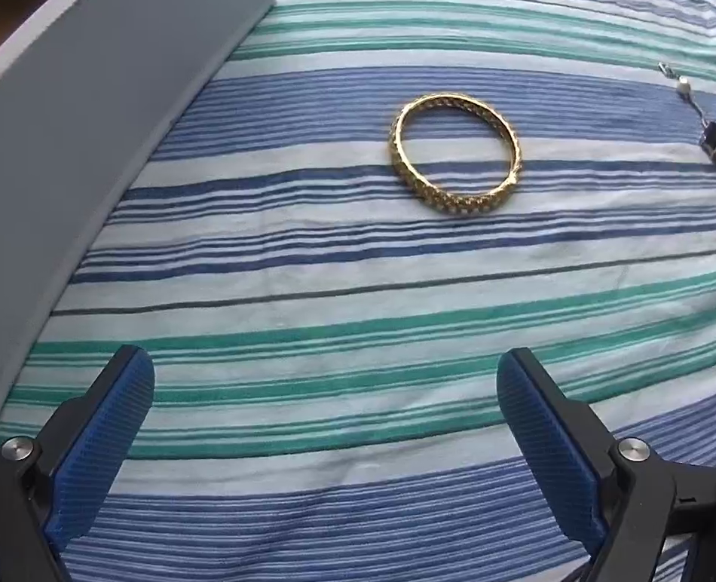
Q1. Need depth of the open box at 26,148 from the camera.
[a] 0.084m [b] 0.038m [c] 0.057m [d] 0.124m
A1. [d] 0.124m

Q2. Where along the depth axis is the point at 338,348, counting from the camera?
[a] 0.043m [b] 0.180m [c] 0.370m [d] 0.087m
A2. [b] 0.180m

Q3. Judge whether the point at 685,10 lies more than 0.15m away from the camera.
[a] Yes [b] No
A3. [a] Yes

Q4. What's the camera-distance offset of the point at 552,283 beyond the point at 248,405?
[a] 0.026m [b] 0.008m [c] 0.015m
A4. [a] 0.026m

